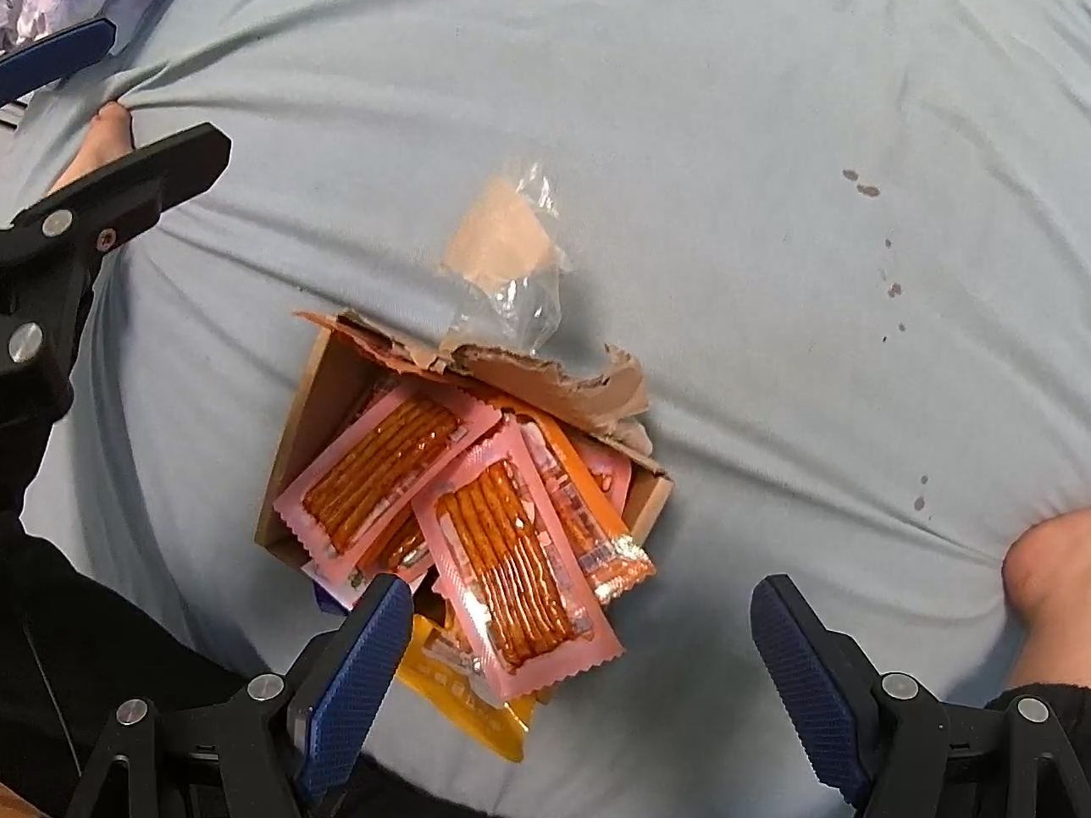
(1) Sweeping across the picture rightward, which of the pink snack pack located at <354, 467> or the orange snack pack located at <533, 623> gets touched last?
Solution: The orange snack pack.
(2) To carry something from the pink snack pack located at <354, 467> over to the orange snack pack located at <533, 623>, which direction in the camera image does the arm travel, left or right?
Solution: Right.
